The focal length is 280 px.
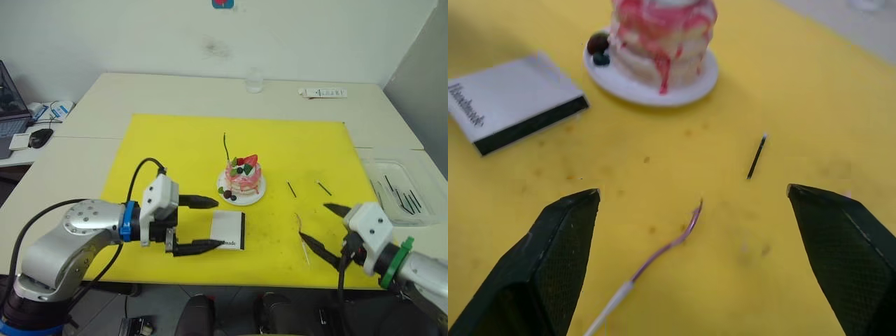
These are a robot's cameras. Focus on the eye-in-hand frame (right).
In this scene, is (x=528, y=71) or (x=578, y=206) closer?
(x=578, y=206)

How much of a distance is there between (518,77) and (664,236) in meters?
0.170

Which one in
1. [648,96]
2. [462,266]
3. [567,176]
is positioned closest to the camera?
[462,266]

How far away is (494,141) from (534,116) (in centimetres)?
3.1

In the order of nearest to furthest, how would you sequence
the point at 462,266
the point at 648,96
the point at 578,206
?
the point at 578,206 < the point at 462,266 < the point at 648,96

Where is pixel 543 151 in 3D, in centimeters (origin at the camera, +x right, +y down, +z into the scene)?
(-9.0, -1.2, 18.9)

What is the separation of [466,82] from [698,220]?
0.200 m

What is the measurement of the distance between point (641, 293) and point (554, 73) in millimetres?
183

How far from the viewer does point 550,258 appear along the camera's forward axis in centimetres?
6.2

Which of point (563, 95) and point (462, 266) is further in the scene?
point (563, 95)

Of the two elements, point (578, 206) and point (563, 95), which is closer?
point (578, 206)

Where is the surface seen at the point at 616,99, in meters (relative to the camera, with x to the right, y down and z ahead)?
(-0.048, -0.058, 0.229)

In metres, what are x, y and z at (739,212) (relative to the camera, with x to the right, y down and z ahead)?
(0.045, 0.029, 0.188)

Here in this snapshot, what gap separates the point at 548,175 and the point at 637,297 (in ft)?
0.314

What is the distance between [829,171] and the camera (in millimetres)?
226

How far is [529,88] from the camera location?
0.210 metres

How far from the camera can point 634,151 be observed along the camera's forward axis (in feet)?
0.663

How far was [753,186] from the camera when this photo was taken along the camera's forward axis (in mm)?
202

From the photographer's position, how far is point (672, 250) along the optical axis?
0.539 feet

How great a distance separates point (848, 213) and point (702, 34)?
0.583 ft

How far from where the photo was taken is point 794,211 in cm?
10.0

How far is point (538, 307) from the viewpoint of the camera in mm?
58

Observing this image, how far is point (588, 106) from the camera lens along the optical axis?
21.8 centimetres
